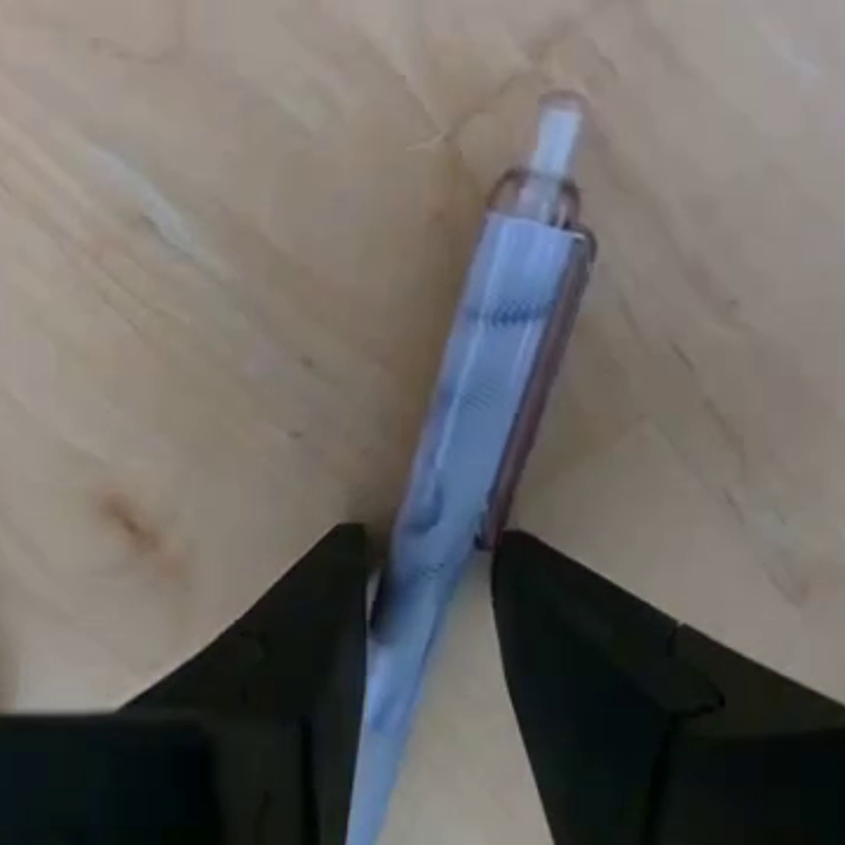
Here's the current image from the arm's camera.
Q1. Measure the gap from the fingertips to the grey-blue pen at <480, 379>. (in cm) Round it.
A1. 3

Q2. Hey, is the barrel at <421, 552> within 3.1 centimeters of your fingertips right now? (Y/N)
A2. Y

